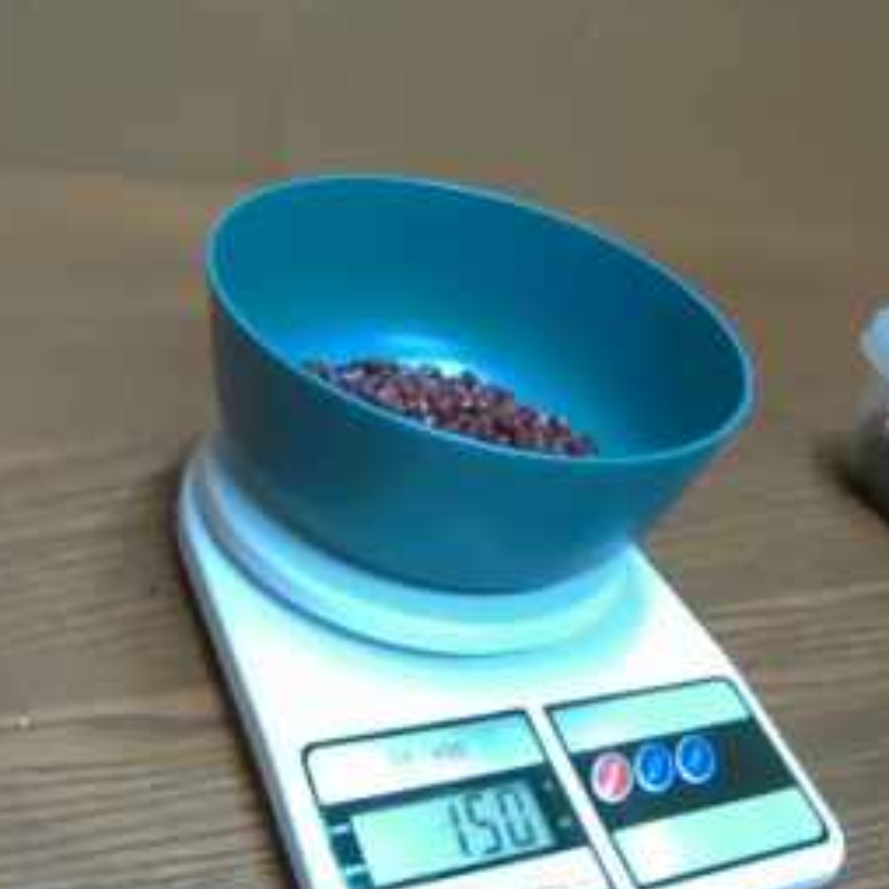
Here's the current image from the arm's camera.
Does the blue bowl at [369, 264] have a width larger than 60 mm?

yes

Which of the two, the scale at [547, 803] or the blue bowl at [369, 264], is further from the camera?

The blue bowl is further.

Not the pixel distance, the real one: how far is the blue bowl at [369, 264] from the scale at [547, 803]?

approx 7.8 in

